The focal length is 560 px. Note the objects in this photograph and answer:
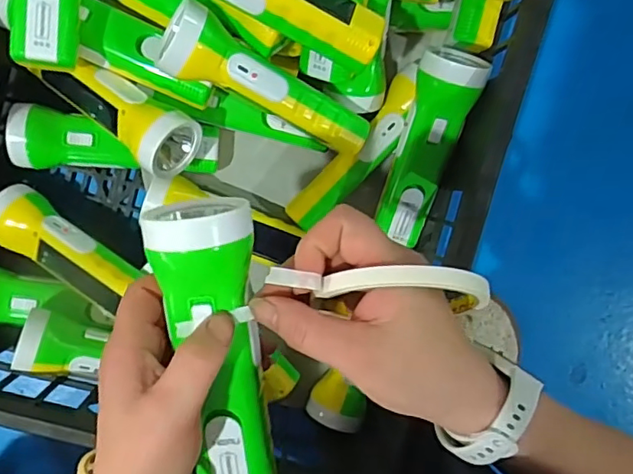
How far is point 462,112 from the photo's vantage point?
430 millimetres

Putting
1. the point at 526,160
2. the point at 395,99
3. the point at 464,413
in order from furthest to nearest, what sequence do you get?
the point at 526,160
the point at 395,99
the point at 464,413

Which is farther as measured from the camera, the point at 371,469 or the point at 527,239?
the point at 527,239

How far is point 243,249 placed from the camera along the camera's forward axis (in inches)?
10.87

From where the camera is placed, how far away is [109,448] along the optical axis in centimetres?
26.3

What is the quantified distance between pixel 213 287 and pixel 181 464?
83mm

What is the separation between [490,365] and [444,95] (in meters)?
0.227

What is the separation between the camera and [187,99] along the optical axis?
16.92 inches

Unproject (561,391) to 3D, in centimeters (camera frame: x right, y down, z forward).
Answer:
(24.4, 15.3, 55.4)

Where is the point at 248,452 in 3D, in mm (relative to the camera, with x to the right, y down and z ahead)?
(-36, 114, 295)

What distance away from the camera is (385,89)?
476 mm

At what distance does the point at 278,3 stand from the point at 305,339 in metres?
0.226

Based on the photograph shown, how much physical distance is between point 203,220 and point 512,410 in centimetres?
17.4

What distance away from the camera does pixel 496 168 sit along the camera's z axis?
0.392 meters

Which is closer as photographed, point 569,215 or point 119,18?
point 119,18

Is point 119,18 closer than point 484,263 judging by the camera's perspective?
Yes

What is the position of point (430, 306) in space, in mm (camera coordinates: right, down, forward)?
(54, 33, 262)

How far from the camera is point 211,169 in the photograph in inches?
19.00

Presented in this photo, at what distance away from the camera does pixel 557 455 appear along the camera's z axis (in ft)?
0.937

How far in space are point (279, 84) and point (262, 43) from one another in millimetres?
31

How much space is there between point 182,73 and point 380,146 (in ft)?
0.571

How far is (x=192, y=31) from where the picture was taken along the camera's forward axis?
37.2 cm

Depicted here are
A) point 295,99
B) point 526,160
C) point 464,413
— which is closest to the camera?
point 464,413
